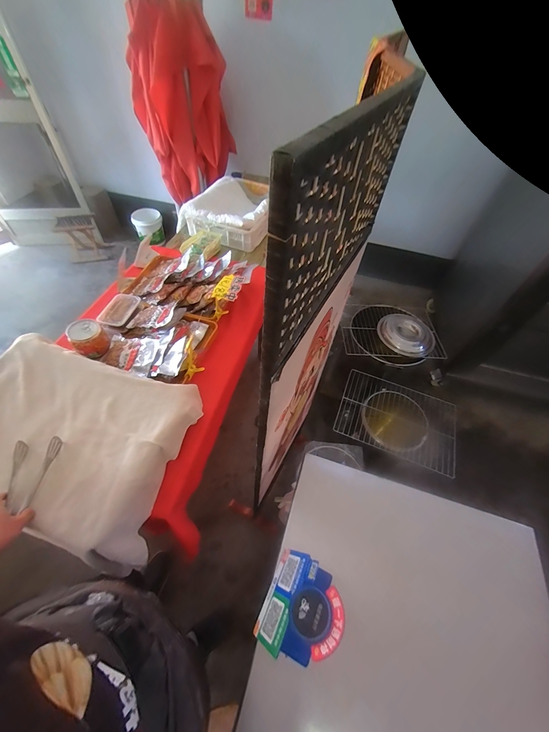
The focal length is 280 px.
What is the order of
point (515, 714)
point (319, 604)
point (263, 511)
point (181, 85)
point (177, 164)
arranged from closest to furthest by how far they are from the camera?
point (319, 604) < point (515, 714) < point (263, 511) < point (181, 85) < point (177, 164)

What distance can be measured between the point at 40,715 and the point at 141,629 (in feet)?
0.742

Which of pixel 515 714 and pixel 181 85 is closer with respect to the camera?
pixel 515 714

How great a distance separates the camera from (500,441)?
1778 mm

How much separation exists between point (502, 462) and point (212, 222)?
218.8 centimetres

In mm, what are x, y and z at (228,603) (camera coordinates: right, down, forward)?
(-194, 991, 1169)

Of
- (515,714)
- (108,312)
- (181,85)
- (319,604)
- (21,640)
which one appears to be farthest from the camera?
(181,85)

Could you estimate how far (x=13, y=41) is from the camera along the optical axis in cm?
156.2

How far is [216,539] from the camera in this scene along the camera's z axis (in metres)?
1.348

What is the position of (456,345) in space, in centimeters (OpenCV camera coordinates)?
(110.5, -12.3, 171.1)

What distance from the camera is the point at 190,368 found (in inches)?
38.48

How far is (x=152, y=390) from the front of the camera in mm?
842

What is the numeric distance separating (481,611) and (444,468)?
2.170ft

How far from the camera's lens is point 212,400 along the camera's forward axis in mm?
992

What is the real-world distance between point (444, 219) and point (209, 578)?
2.664 metres

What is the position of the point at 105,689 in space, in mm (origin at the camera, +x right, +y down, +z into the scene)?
(-177, 337, 290)

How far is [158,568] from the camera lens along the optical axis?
124.4 cm

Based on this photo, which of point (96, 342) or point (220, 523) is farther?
point (220, 523)

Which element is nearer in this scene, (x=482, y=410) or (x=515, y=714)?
(x=515, y=714)

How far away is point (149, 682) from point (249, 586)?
0.993 m

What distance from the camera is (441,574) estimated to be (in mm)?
671

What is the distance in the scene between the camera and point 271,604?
0.562m

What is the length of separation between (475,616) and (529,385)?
5.252 feet
